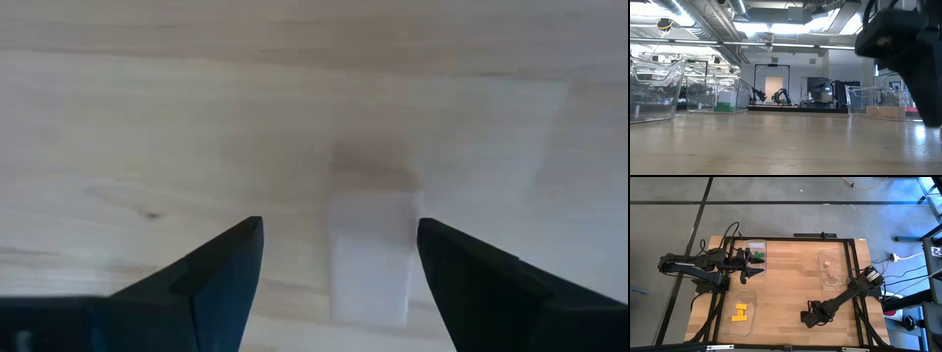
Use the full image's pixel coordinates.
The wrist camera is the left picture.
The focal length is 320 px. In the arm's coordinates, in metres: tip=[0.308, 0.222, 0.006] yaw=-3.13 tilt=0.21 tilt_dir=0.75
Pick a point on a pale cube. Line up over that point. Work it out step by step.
Pale cube: pixel (371, 257)
Going straight down, the gripper lands at: (344, 213)
Error right in the image ≈ 0.012 m
Error up in the image ≈ -0.020 m
Image right, in the arm's axes = (cos(yaw), sin(yaw)) = (cos(-3.13), sin(-3.13)) = (-1.000, -0.012)
Image up, in the arm's axes = (-sin(yaw), cos(yaw)) = (0.012, -1.000)
Move = error right × image right + error up × image up = 0.012 × (-1.000, -0.012) + (-0.020) × (0.012, -1.000) = (-0.012, 0.020) m
Goal = tip + move = (0.308, 0.222) + (-0.012, 0.020) = (0.296, 0.242) m
Length of the move = √((-0.012)² + 0.020²) = 0.023 m
Lined up already (within 0.02 m)? 0.023 ≥ 0.02, so no
